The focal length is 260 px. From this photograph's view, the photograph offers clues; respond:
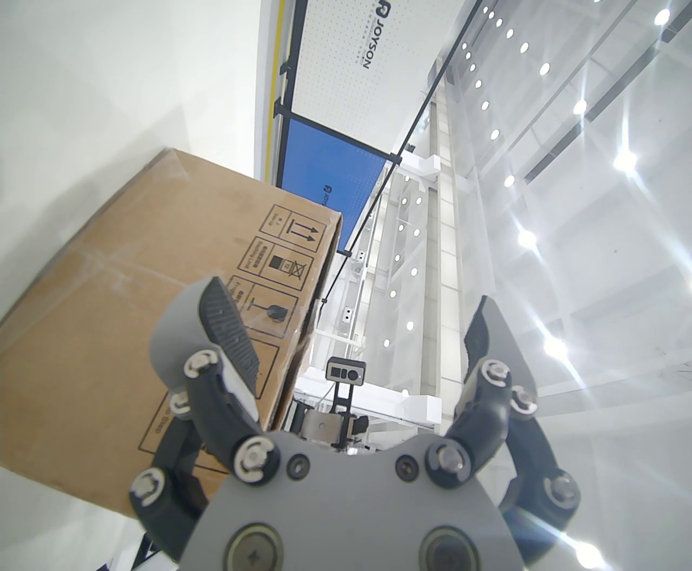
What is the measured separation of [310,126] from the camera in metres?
2.179

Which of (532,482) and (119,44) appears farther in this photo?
(119,44)

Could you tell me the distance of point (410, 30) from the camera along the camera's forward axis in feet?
5.104

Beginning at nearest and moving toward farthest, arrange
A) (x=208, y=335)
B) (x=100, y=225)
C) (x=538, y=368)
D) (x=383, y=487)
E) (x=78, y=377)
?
(x=383, y=487) < (x=208, y=335) < (x=78, y=377) < (x=100, y=225) < (x=538, y=368)

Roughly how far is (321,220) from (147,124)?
0.484ft

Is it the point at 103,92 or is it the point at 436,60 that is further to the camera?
the point at 436,60

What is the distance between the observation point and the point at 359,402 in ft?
18.722

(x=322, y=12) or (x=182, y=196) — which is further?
(x=322, y=12)

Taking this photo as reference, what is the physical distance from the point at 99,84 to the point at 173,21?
0.075 m

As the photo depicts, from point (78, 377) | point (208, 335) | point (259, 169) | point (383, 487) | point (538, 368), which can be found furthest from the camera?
point (538, 368)

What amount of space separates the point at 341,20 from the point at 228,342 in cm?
229.6

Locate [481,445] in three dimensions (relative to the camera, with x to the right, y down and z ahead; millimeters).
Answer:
(34, 42, 66)

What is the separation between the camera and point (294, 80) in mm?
1930

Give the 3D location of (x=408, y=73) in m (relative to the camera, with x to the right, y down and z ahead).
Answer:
(0.395, -1.493, 1.761)

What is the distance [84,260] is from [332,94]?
233.5cm

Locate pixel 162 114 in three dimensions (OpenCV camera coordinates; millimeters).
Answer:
(-147, -132, 190)

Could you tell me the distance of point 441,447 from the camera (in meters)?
0.062

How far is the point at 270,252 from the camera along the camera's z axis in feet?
0.660

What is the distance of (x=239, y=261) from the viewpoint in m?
0.189

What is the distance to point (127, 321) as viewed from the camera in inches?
5.69

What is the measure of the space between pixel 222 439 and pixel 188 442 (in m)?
0.023

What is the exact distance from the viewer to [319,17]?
5.207 ft

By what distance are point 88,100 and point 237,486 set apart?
20.8 centimetres
